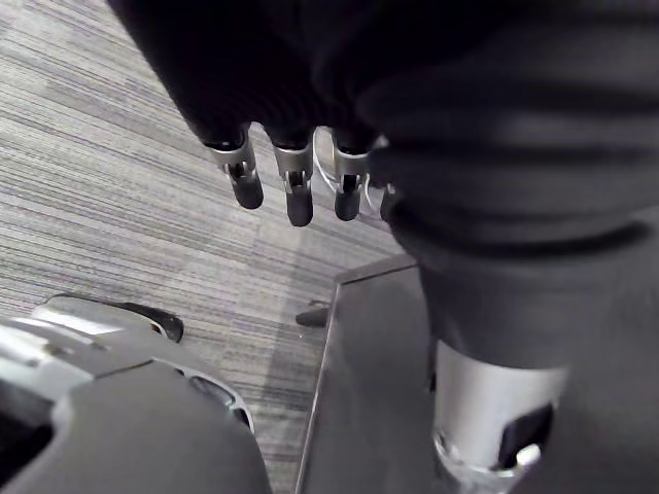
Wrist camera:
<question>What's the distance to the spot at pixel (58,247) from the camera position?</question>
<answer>0.487 m</answer>
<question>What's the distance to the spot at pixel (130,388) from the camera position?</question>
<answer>0.151 m</answer>
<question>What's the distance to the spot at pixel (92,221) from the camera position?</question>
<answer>0.508 m</answer>
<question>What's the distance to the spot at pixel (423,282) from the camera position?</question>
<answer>0.074 m</answer>
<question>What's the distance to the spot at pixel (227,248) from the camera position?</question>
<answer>0.588 m</answer>
